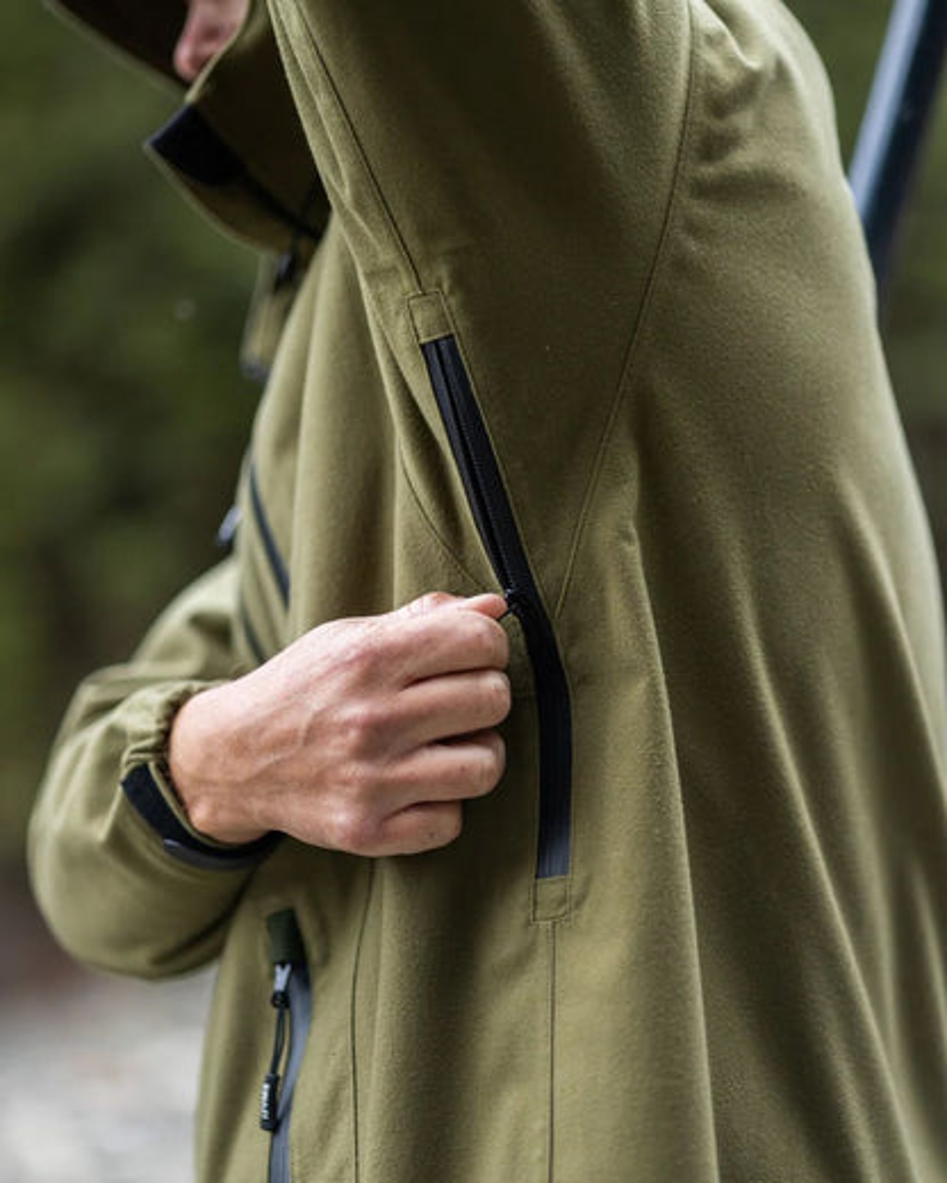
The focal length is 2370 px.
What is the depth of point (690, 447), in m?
0.80
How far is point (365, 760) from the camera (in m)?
0.83
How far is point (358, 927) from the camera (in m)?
0.87
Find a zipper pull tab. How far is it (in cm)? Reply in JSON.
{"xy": [278, 1045], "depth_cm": 88.8}
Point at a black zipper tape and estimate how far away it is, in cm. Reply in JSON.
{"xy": [513, 590], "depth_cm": 80.3}
